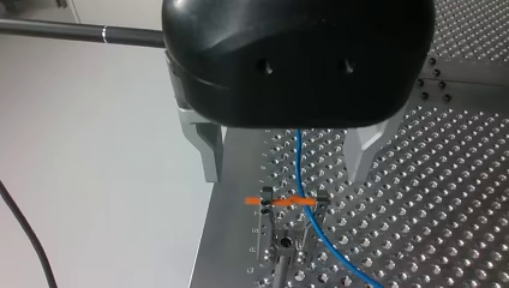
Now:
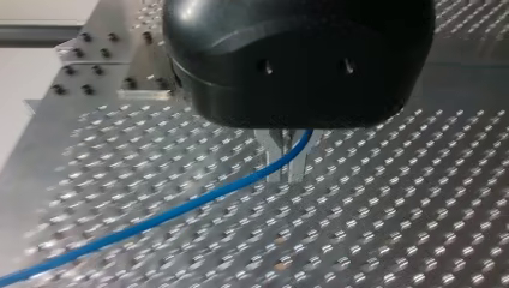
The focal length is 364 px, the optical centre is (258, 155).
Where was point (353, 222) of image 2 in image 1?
[478, 181]
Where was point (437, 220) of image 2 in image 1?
out of view
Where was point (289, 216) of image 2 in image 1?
[433, 174]
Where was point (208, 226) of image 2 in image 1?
[378, 174]
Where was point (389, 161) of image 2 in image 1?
[497, 146]
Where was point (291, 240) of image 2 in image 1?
[437, 188]
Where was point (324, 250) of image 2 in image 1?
[461, 195]
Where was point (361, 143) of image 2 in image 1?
[475, 133]
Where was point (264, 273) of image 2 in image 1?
[423, 204]
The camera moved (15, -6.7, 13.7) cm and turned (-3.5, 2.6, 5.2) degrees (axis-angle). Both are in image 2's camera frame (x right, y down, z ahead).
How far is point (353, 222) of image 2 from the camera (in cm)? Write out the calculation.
In image 1: (478, 181)
Lens distortion: small
Corrected for the turn = (478, 181) rotated by (3.5, -2.6, -5.2) degrees = (456, 140)
Parallax in x = 456 - 353 = 103 px
Pixels from centre = 456 - 258 = 198 px
Depth = (focal length * move right - pixels from centre * move ahead) / parallax = (364 * 15 - 198 * 13.7) / 103 = (5460 - 2712.6) / 103 = 2747.4 / 103 = 26.7 cm
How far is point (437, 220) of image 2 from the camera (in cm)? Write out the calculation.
In image 1: out of view, so can't triangulate
Estimated depth: about 27.4 cm
